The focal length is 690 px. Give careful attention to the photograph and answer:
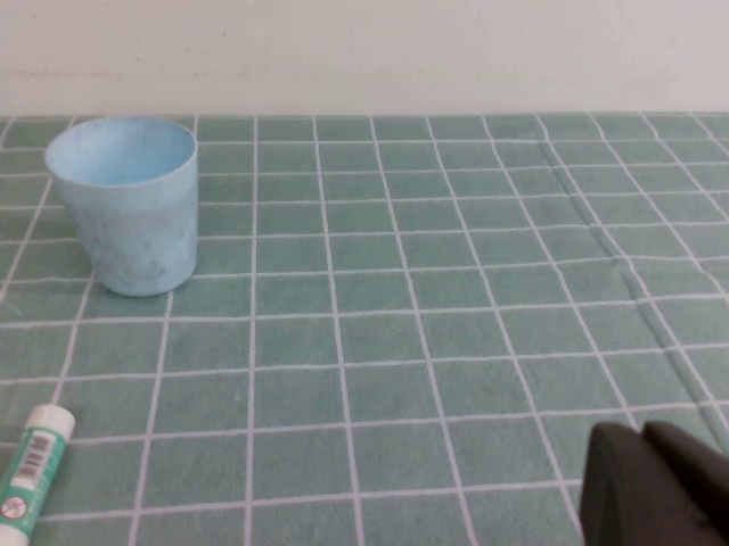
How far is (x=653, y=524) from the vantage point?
81mm

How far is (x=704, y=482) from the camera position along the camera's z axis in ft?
0.299

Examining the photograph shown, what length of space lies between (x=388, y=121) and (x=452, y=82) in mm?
67

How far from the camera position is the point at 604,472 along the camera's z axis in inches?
4.01

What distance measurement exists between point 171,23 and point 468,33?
0.811 ft

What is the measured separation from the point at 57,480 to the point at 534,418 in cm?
25.0

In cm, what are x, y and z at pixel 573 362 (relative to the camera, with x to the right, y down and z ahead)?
(13.1, 4.8, 41.7)

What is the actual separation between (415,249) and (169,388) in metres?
0.195

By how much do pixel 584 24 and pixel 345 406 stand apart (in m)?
0.414

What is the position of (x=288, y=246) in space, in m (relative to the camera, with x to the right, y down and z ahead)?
(-0.047, -0.026, 0.485)

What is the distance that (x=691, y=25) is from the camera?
1.996 feet

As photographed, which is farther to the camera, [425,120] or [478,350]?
[425,120]

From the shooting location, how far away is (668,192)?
556 mm

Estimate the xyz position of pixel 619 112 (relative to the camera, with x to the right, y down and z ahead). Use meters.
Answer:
(0.248, -0.162, 0.655)

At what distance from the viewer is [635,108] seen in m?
0.661

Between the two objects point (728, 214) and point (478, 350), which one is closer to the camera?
point (478, 350)

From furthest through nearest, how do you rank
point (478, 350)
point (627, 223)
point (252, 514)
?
point (627, 223) > point (478, 350) > point (252, 514)

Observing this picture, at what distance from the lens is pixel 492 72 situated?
0.619 m

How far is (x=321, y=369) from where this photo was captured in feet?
1.328

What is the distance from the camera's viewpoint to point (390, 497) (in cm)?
34.5

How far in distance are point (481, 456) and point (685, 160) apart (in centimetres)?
37.1

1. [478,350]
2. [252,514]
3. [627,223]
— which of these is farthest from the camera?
[627,223]

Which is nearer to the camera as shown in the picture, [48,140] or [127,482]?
[127,482]
